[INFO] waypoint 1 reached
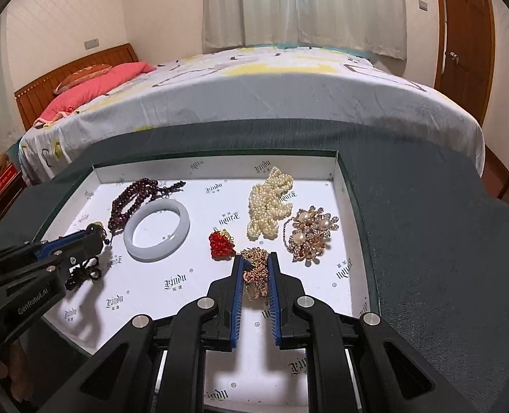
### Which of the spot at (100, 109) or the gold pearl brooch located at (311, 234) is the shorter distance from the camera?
The gold pearl brooch located at (311, 234).

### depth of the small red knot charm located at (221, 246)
6.2 inches.

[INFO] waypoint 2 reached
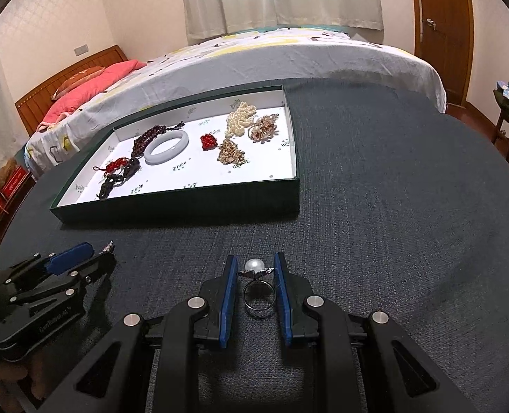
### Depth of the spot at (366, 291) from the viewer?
4.6 inches.

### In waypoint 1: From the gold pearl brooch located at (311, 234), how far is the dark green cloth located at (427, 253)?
4.6 inches.

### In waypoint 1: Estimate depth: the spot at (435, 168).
9.5 inches.

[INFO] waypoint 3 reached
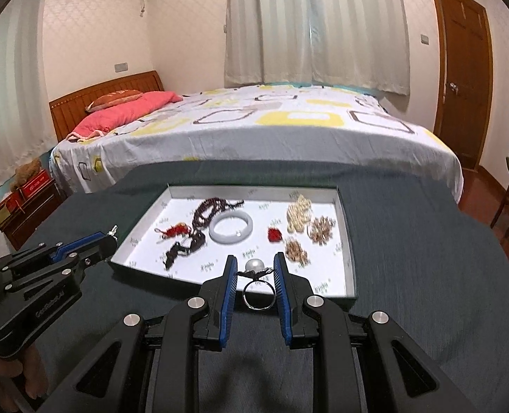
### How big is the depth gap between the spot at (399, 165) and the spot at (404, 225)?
6.6 inches.

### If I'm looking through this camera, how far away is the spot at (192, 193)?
16.1 inches.

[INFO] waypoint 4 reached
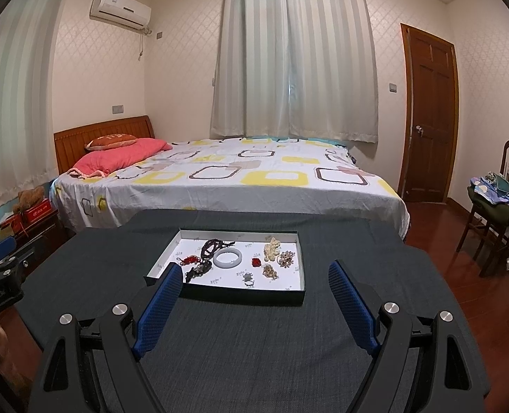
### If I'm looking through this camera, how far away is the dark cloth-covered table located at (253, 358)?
10.6 inches.

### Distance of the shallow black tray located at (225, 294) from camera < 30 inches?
Yes.

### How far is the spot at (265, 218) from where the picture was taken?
28.2 inches.

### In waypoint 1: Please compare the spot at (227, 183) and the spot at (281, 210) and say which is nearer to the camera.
The spot at (281, 210).

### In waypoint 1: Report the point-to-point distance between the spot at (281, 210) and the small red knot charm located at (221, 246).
2.4 inches.

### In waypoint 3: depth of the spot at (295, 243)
11.5 inches.

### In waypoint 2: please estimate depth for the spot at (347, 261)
5.2 inches.

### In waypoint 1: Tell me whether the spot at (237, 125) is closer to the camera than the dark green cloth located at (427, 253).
No.

